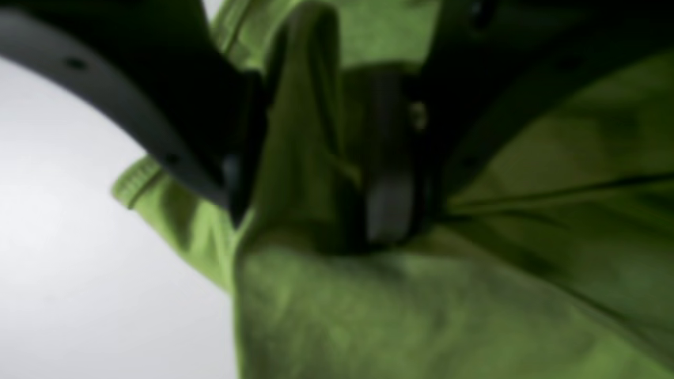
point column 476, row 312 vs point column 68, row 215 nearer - Point column 476, row 312
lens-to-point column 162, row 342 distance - 0.139 m
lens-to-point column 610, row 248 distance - 0.135 m
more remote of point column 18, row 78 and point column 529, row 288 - Point column 18, row 78
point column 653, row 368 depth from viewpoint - 0.126 m
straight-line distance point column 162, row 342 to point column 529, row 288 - 0.118 m
